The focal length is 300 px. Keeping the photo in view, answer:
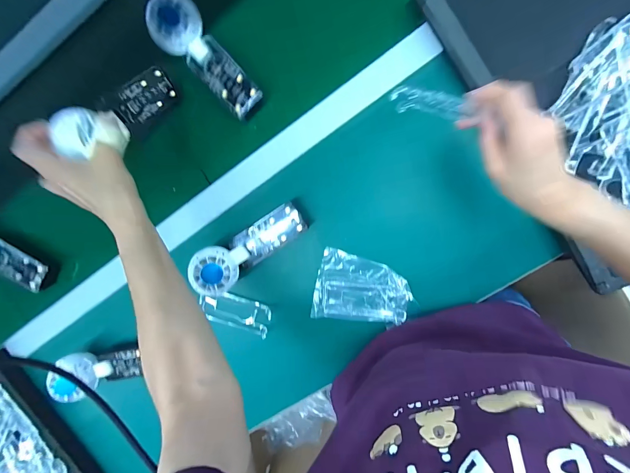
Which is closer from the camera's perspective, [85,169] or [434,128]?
[85,169]

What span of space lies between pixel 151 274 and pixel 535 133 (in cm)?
37.0

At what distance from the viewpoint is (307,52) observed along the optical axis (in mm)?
422

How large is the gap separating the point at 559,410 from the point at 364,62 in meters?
0.456

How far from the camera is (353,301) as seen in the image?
42.0cm

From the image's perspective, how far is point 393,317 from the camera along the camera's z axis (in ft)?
1.327

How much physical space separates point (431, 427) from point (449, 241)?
31.8 cm

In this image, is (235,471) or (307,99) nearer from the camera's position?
(235,471)

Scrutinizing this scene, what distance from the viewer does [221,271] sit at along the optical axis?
1.276ft

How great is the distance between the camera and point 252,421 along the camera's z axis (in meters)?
0.481

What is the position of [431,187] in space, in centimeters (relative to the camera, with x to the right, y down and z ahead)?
(17.2, -7.2, 44.4)

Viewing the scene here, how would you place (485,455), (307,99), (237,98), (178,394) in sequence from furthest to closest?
(307,99) > (237,98) > (178,394) > (485,455)

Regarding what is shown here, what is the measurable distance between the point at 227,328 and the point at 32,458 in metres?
0.400

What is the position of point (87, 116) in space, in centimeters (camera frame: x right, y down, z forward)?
(-23.7, -12.5, 31.2)

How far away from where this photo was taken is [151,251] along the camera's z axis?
30.5cm

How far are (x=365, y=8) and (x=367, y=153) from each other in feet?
0.640

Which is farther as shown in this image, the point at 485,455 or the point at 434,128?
the point at 434,128

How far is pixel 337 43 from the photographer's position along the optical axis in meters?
0.427

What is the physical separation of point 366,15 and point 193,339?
469 mm

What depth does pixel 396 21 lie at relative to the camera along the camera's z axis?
42.0 cm

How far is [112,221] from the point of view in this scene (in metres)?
0.298

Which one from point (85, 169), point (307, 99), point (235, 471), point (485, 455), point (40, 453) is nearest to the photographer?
point (485, 455)

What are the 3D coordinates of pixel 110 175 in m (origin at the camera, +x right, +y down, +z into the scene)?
(-0.204, -0.061, 0.300)
